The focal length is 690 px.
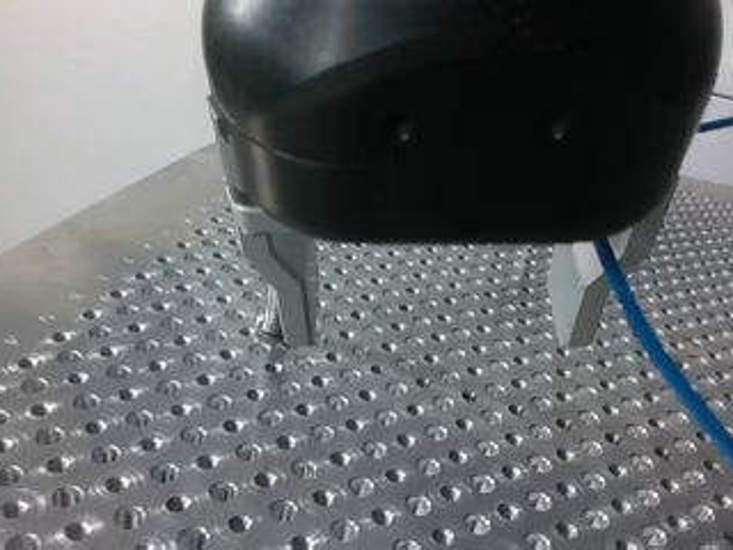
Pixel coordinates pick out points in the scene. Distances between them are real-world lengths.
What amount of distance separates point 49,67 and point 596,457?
134.3 cm

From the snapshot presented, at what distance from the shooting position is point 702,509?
0.252 m

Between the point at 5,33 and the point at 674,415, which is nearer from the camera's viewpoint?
the point at 674,415

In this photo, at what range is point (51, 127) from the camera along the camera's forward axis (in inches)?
54.56

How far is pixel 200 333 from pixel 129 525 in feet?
0.346

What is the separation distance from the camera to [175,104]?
1.297m

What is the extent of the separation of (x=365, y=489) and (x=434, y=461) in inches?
1.21

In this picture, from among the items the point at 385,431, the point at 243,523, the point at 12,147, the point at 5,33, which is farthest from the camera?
the point at 12,147

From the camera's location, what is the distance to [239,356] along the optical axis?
28.6cm

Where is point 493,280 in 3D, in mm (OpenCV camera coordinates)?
(73, 3, 397)

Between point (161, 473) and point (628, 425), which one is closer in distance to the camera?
point (161, 473)

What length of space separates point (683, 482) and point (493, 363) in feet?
0.304

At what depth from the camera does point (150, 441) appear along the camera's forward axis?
23.5 cm

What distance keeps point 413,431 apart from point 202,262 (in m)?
0.149

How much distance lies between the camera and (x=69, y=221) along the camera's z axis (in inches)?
14.35

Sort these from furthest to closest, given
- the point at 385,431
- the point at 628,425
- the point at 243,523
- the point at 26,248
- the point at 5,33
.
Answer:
the point at 5,33 → the point at 26,248 → the point at 628,425 → the point at 385,431 → the point at 243,523

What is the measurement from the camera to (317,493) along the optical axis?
22.7cm

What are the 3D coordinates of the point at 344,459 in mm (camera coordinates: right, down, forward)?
(-8, 65, 244)

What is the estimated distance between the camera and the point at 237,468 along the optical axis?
22.9 centimetres

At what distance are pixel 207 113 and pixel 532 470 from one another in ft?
3.780

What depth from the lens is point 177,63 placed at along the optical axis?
4.139 ft

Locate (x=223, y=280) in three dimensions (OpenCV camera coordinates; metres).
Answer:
(-0.069, 0.003, 0.340)

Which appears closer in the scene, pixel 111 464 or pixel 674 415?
pixel 111 464
